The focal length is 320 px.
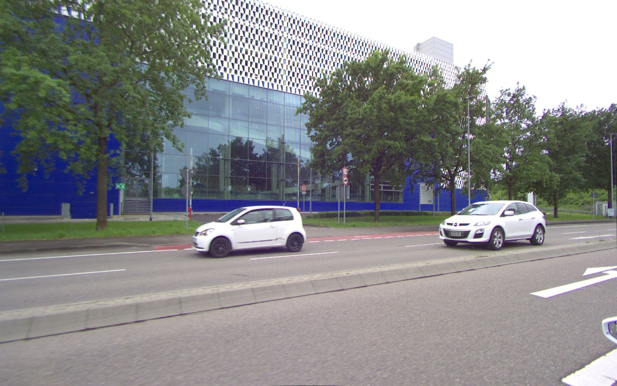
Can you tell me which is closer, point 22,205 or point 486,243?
point 486,243

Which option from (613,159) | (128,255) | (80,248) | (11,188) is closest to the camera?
(128,255)

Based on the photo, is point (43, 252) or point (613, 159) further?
point (613, 159)

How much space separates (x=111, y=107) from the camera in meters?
16.0

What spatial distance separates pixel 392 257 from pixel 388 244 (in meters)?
3.07

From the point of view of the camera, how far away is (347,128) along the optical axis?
22.4 meters

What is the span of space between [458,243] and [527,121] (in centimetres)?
2908

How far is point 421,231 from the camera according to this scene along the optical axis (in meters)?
17.6

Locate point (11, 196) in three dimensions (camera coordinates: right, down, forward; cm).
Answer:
(-2442, 10, 2583)

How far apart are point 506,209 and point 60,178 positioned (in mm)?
32968

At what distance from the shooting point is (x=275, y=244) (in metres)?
10.1

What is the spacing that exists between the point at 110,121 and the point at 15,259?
345 inches

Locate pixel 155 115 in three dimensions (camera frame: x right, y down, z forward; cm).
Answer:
(-995, -489, 2022)

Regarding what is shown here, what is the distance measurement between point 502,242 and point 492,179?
30281 mm

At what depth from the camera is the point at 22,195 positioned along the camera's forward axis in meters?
26.2

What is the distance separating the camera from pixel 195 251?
10114 millimetres

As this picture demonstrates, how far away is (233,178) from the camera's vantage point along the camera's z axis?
5773 cm

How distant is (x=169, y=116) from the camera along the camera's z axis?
20849mm

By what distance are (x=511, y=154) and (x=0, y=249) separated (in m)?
40.2

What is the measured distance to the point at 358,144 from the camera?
22.0m

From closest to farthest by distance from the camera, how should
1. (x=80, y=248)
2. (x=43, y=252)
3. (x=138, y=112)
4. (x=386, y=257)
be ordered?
(x=386, y=257) < (x=43, y=252) < (x=80, y=248) < (x=138, y=112)

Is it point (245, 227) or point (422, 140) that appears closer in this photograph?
point (245, 227)

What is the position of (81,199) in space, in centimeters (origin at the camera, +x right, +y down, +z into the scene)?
(-2041, 33, 2811)
